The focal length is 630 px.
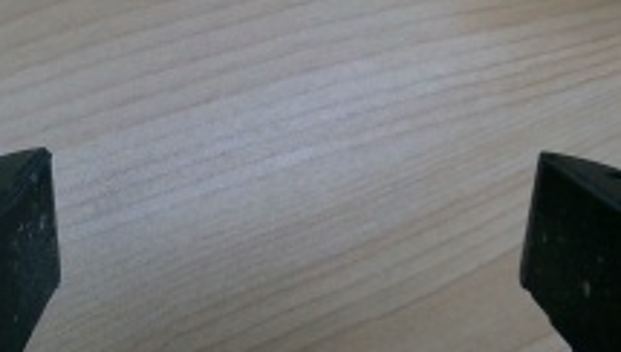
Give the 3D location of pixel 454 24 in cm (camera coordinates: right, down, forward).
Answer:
(4.3, -4.6, 19.4)

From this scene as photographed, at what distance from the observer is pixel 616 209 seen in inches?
3.25

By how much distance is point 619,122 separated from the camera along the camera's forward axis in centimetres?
19.3

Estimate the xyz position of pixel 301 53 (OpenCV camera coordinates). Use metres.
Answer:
(-0.003, -0.034, 0.174)

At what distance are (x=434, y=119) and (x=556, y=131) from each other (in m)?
0.036

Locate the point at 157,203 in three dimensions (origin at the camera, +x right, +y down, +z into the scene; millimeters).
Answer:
(-36, 6, 144)

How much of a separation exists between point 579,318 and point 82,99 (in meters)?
0.117

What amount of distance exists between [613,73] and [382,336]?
11.5cm

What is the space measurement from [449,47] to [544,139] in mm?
37

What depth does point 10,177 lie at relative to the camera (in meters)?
0.081

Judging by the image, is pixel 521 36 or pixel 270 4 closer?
pixel 270 4

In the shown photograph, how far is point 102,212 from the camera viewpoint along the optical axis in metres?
0.140

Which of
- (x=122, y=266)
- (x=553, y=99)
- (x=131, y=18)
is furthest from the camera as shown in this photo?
(x=553, y=99)

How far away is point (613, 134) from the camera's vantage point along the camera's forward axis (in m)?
0.191

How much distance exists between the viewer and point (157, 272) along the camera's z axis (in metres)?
0.138

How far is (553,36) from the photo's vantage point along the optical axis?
0.662 feet

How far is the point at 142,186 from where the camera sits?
0.145 metres

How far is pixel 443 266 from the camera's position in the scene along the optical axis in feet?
0.518

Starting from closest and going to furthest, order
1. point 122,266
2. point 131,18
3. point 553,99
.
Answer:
point 122,266, point 131,18, point 553,99

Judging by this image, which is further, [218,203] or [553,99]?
[553,99]

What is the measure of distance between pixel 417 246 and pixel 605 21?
0.109m

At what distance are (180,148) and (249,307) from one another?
0.138 ft
